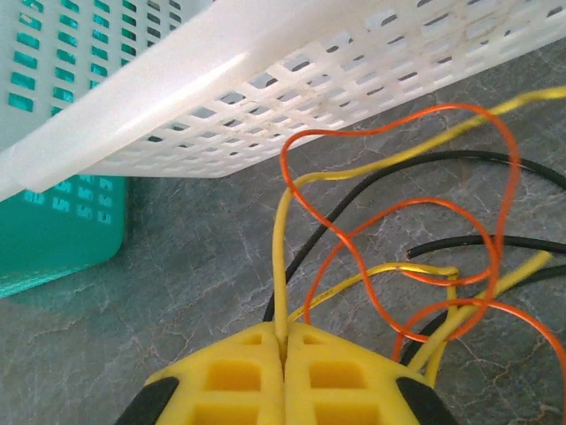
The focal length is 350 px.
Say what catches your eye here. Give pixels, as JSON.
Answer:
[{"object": "yellow cable", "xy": [281, 249]}]

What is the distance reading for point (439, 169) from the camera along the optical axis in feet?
0.445

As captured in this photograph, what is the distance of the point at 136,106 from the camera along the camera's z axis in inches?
2.48

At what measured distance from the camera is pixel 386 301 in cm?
13.5

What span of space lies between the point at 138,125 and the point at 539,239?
0.124 metres

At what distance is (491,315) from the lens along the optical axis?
0.116 metres

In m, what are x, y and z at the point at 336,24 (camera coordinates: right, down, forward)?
(0.007, -0.027, 0.050)

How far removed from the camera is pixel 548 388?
0.105 metres

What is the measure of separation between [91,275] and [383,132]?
8.38 inches

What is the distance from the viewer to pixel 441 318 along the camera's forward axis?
0.404 feet

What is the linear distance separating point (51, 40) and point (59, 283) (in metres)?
0.178

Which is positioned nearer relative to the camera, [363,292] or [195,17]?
[195,17]

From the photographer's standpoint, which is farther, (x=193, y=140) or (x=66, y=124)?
(x=193, y=140)

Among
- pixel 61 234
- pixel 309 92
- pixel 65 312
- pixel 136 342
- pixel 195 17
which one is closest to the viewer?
pixel 195 17

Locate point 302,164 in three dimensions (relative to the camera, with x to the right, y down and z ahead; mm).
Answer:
(8, -22, 169)

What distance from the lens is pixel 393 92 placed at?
0.410ft

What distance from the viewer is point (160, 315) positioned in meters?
0.195

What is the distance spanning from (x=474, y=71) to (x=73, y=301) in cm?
27.3
